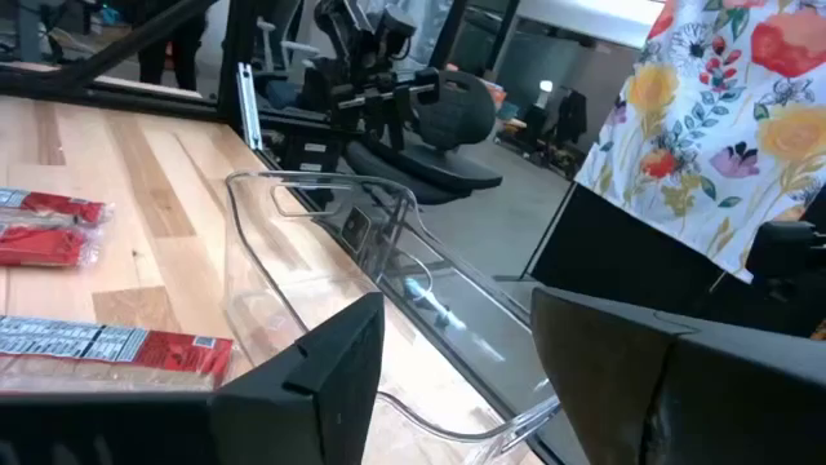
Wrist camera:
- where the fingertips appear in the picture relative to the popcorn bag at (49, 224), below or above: Below.
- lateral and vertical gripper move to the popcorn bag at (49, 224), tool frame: 33 centimetres left; 6 centimetres down.
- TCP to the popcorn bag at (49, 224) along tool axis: 25 centimetres.
